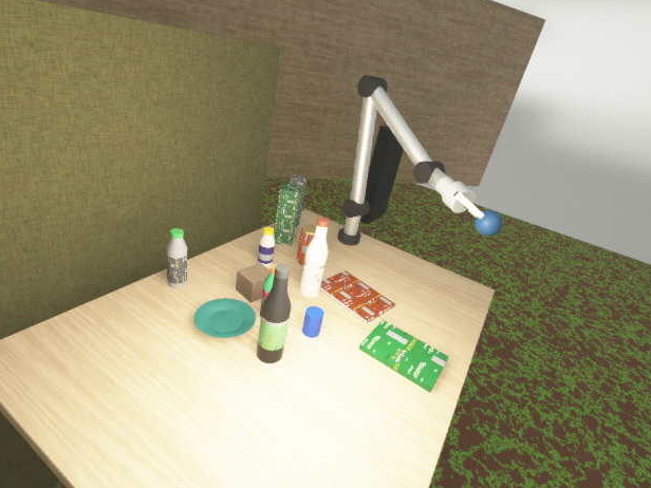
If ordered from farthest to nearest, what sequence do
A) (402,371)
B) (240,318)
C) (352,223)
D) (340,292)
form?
(352,223) → (340,292) → (240,318) → (402,371)

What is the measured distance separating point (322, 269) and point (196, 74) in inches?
28.95

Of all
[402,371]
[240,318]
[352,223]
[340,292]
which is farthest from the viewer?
[352,223]

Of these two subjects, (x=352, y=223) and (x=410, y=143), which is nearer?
(x=410, y=143)

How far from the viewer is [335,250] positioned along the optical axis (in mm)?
1286

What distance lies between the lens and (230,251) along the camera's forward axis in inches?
45.31

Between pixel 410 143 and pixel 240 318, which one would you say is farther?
pixel 410 143

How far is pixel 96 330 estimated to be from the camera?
2.552ft

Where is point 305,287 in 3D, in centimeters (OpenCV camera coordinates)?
(-5.5, 12.3, 100.8)

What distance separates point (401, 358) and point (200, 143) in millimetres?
958

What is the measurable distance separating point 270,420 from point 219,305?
0.334m

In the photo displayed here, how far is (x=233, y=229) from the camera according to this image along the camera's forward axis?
1.586m

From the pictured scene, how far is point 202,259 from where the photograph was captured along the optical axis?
42.72 inches

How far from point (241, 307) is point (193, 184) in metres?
0.599

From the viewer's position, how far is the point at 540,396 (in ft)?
6.940

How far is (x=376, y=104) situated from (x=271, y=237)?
0.540 metres

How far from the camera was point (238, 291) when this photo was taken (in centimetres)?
97.8

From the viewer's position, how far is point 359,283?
1110mm

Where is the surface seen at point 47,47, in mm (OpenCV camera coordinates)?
(-610, -432, 788)

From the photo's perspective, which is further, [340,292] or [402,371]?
[340,292]

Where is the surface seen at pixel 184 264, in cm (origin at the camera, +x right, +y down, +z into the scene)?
(-36.3, 5.3, 92.6)

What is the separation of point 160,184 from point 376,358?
2.856 feet

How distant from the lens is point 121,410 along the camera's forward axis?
633mm
